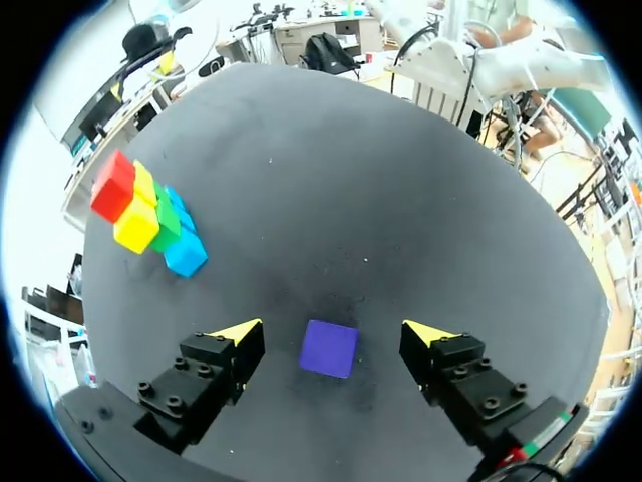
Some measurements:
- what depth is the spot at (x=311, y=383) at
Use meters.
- 0.129 metres, roughly.
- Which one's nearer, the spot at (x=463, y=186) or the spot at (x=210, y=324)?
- The spot at (x=210, y=324), by the look of it.
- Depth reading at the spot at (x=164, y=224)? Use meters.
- It's 0.133 metres away.
